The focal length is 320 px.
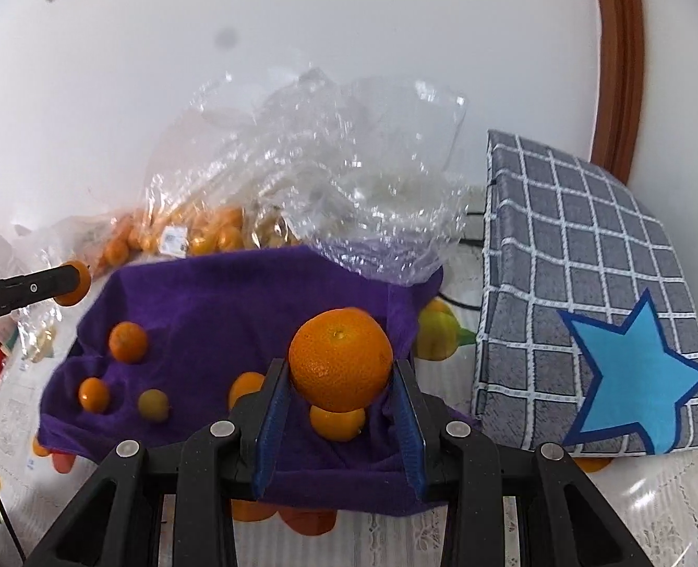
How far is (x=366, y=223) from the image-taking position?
0.294 metres

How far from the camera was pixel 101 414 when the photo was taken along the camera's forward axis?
20.8 cm

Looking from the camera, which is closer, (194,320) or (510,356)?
(510,356)

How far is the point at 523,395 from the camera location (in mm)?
180

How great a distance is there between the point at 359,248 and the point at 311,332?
17.2 cm

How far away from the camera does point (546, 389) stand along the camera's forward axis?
0.588 feet

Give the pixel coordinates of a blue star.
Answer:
(635, 371)

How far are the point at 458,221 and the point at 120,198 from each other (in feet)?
1.725

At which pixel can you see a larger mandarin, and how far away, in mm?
[340, 349], 108 mm

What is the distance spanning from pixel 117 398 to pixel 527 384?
1.104ft

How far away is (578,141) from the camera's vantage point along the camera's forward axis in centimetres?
38.1

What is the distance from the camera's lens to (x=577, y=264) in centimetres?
23.7

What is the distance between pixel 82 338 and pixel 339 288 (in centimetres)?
27.7

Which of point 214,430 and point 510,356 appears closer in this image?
point 214,430

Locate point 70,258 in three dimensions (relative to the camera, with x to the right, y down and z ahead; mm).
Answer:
(-381, -35, 317)

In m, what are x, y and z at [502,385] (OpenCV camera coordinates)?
(0.102, 0.067, 0.187)

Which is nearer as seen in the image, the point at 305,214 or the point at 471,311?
the point at 471,311

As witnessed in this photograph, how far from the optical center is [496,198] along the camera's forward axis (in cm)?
28.8

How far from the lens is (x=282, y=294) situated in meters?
0.298

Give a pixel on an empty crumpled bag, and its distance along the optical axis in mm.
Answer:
(360, 192), 300 mm
